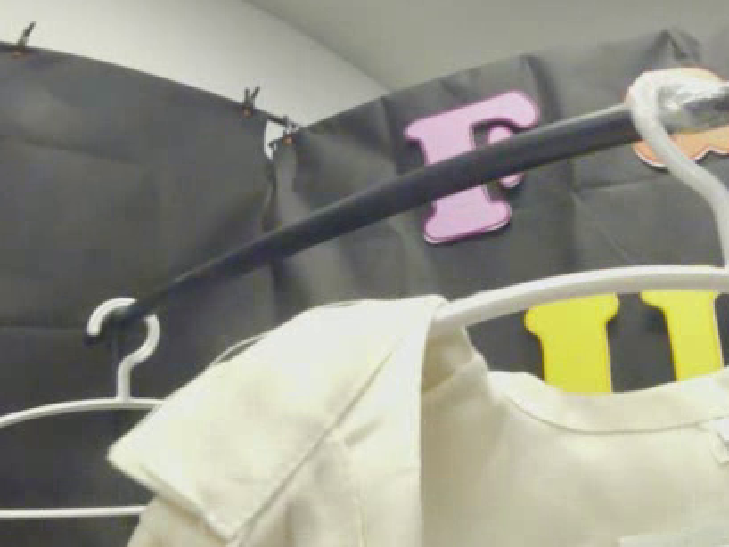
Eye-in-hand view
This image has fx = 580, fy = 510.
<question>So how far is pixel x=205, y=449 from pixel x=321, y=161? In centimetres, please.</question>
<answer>128.8</answer>
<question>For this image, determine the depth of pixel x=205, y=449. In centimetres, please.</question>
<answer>12.9</answer>
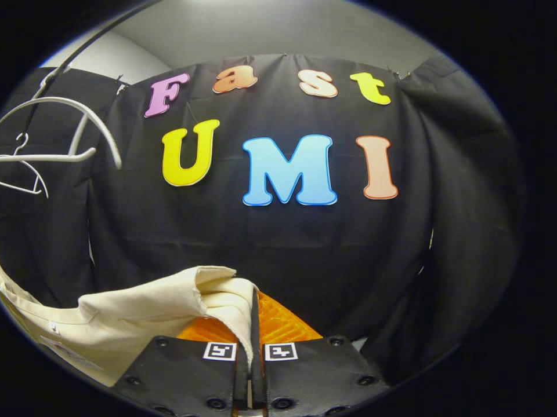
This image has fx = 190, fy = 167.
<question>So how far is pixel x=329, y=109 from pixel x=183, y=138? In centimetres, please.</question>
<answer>67.1</answer>
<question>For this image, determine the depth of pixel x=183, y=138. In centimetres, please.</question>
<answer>68.4</answer>
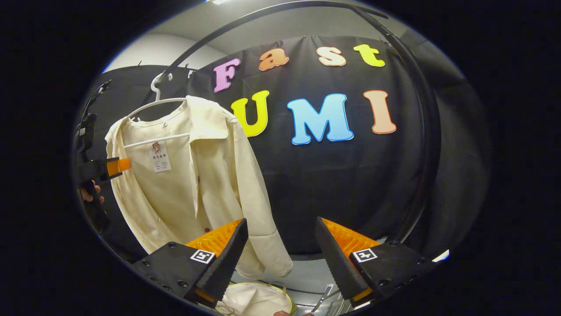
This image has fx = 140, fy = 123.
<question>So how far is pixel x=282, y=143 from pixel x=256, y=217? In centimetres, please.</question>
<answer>58.8</answer>
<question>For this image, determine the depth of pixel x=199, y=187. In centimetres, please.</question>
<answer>23.3</answer>
